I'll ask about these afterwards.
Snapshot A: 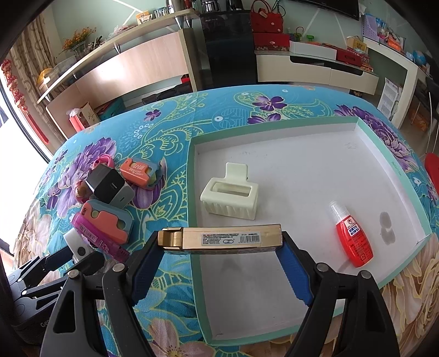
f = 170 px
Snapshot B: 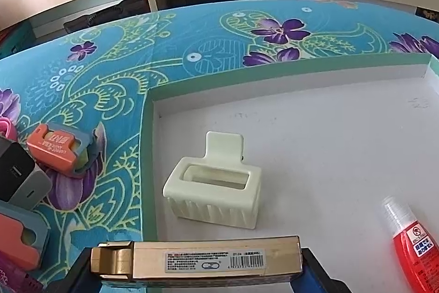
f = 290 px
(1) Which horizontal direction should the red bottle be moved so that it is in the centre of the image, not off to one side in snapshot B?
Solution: left
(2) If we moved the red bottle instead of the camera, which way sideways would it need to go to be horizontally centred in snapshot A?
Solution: left
